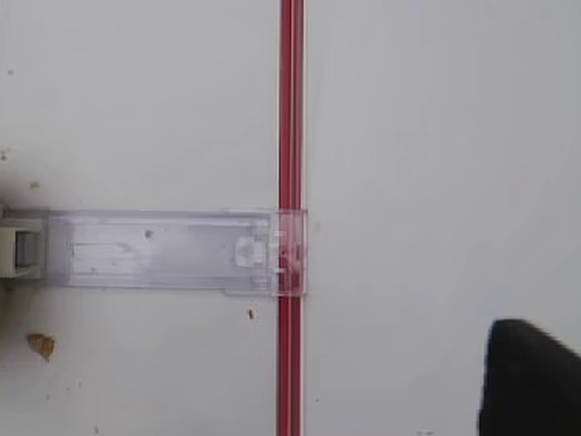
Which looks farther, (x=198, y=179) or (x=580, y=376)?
(x=198, y=179)

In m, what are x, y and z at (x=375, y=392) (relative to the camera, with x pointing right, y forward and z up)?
(0.036, 0.339, -0.075)

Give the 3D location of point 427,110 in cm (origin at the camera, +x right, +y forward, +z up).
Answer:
(6.1, 34.4, 4.9)

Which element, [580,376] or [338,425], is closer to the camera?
[580,376]

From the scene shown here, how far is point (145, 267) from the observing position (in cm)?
33.2

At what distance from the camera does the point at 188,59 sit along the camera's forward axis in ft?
1.105

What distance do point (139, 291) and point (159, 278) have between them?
0.035 feet

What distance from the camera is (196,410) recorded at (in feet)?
1.092

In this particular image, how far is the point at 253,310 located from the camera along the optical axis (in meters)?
0.335

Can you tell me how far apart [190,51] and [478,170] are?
14.0cm

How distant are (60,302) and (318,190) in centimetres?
12.5

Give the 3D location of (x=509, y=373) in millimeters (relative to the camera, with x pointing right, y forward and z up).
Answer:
(31, 114, -22)

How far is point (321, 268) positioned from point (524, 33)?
0.461 feet

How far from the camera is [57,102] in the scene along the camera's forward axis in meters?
0.332

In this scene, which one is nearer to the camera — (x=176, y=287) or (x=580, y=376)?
(x=580, y=376)

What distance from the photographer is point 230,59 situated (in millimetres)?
338

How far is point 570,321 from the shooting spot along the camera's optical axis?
34.5cm

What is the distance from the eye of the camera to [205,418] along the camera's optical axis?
0.333 m

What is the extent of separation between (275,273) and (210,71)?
96 mm

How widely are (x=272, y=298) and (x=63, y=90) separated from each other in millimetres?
133

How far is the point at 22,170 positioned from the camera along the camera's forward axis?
1.082 ft
